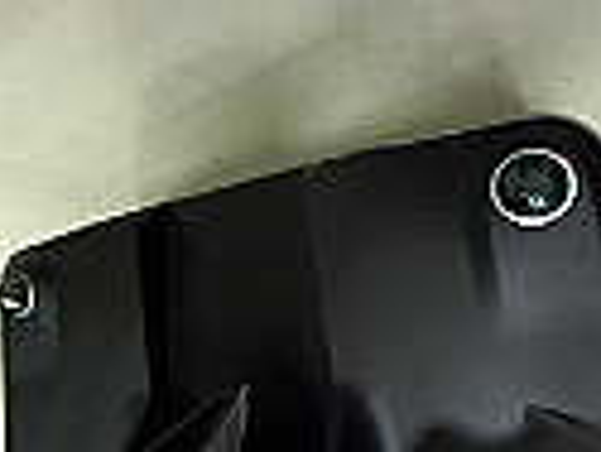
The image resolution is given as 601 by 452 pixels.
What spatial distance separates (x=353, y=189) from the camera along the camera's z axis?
35.2 cm

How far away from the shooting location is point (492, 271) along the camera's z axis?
309mm

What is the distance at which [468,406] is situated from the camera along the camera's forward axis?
0.31 metres

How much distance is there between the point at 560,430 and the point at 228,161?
0.60 m

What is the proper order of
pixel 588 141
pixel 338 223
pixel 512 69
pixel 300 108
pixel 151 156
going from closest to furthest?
pixel 588 141 < pixel 338 223 < pixel 512 69 < pixel 300 108 < pixel 151 156

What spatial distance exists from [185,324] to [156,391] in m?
0.07

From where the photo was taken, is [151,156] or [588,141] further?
[151,156]

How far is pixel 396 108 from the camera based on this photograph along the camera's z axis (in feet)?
2.00

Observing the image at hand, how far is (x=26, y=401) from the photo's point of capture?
1.645ft

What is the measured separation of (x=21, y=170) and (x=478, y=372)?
0.94 meters

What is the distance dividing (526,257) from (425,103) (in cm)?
35.1

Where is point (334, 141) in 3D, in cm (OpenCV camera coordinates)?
(5.1, -12.6, 64.6)

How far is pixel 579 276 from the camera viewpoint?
0.29 metres

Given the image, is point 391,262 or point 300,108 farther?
point 300,108

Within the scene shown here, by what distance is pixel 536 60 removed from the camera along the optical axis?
0.54m

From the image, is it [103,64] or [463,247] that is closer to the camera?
[463,247]

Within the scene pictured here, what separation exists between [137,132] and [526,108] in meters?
0.63

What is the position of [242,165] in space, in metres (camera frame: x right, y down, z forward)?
(-0.093, -0.098, 0.707)

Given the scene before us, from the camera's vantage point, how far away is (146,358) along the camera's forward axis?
43.3 cm

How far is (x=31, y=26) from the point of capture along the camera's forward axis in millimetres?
877

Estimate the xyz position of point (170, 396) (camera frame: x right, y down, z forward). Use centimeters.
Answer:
(-12.9, 17.1, 44.0)

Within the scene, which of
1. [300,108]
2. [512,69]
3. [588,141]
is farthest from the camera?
[300,108]

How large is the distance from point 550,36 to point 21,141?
3.127 feet
